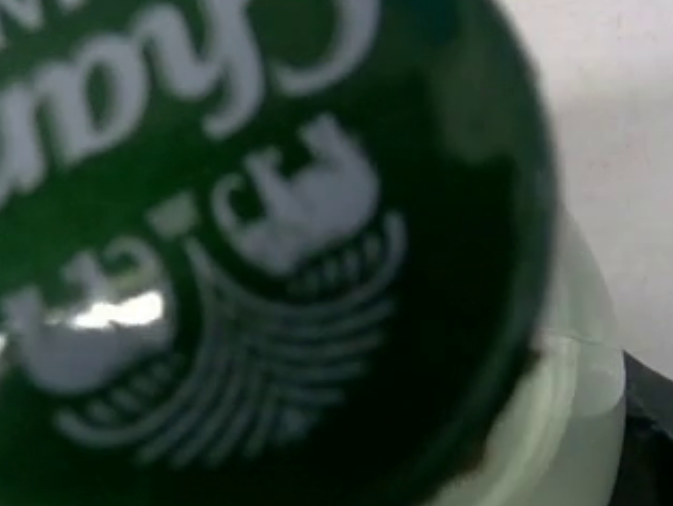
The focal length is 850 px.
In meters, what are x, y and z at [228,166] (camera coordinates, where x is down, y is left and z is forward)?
(-0.007, 0.009, 0.071)

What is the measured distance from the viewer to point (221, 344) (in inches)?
2.71

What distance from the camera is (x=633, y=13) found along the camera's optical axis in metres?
0.21

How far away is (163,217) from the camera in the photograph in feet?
0.23

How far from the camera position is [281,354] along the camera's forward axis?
0.07m

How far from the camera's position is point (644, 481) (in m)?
0.08

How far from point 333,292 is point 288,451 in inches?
0.52

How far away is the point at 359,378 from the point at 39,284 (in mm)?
27

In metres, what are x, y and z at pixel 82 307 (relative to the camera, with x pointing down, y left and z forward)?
(0.004, 0.020, 0.069)

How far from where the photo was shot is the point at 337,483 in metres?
0.07

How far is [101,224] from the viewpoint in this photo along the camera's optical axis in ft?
0.23

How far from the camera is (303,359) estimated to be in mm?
70

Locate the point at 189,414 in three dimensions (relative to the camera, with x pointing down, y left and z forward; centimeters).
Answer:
(1.3, 1.2, 6.8)

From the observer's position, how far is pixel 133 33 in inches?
2.93
